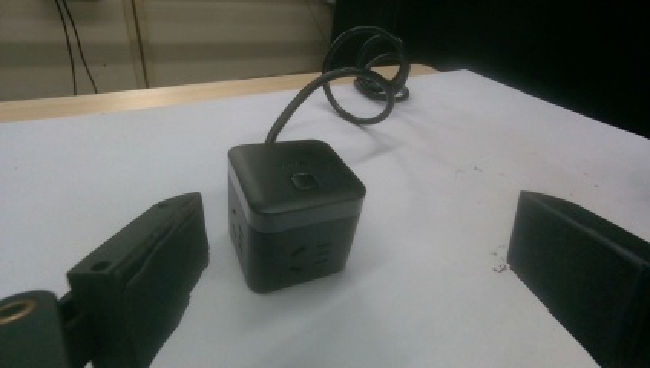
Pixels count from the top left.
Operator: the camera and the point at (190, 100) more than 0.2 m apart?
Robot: Yes
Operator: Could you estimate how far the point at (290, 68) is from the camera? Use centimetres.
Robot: 167.4 cm or so.
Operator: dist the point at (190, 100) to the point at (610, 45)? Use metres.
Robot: I get 0.805 m.
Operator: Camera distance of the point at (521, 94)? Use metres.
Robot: The point at (521, 94) sits about 0.551 m away.
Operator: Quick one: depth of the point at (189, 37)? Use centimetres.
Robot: Its depth is about 130.7 cm.
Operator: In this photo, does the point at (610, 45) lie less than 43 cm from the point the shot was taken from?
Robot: No
